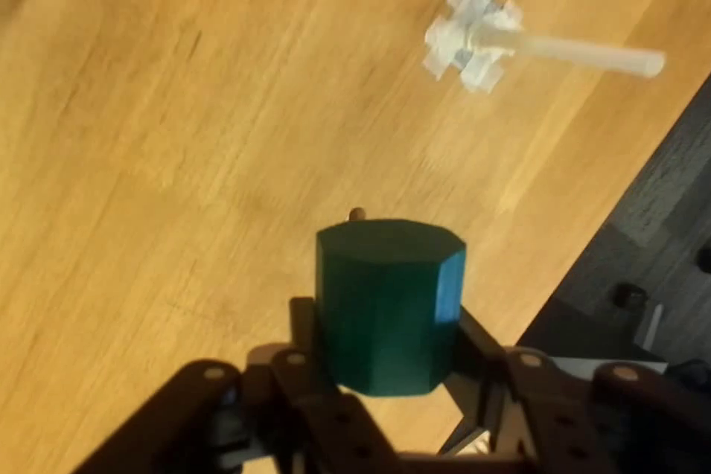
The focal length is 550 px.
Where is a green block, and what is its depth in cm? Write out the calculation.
Location: (386, 319)
Opposite edges: (316, 305), (461, 310)
Size in the image = √((461 − 316)² + (310 − 305)²) = 145 px
Actual size ≈ 3.7 cm
Distance from the camera = focal length × actual size / size in the image = 550 × 3.7 / 145 = 14.0 cm
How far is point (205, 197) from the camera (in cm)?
24.8
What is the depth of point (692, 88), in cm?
30.8
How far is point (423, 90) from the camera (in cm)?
26.0
